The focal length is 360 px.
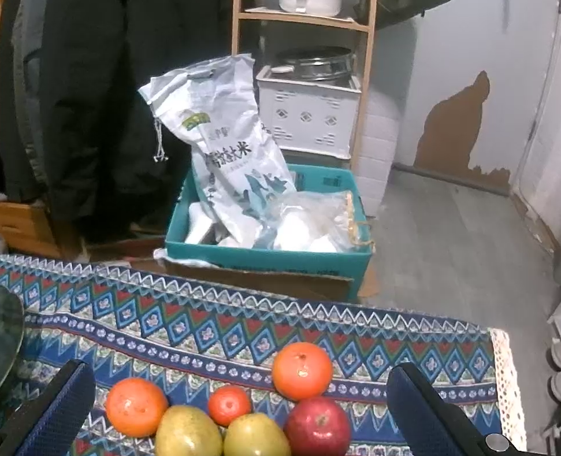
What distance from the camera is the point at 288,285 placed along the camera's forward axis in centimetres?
60.5

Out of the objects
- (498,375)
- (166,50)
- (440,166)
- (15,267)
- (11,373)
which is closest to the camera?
(11,373)

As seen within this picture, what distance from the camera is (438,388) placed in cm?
37.7

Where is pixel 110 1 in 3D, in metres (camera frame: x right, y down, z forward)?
(-0.286, -0.420, 0.494)

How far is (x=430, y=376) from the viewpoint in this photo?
38.9cm

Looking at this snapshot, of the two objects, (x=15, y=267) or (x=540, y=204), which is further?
(x=540, y=204)

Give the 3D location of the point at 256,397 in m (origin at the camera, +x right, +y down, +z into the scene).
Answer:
(-0.024, 0.188, 0.364)

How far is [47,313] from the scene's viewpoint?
1.321 feet

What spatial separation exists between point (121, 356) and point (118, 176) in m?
0.47

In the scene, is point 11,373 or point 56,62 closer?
point 11,373

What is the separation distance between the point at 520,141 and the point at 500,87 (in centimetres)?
29.5

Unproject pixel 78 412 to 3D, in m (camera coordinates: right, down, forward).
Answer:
(-0.059, 0.054, 0.083)

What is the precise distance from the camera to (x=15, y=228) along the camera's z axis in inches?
34.49

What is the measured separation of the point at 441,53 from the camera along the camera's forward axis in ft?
4.21

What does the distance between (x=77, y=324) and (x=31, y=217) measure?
0.67 metres

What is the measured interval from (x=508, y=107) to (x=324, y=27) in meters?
1.04

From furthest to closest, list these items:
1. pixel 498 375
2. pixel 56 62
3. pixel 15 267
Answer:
pixel 56 62, pixel 15 267, pixel 498 375

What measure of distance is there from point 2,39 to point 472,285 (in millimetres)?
1473

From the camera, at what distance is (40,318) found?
39.6 centimetres

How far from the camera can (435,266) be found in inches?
44.58

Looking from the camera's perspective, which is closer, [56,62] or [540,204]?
[56,62]

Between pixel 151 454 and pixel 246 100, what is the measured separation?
0.60 m

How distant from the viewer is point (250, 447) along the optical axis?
10.63 inches
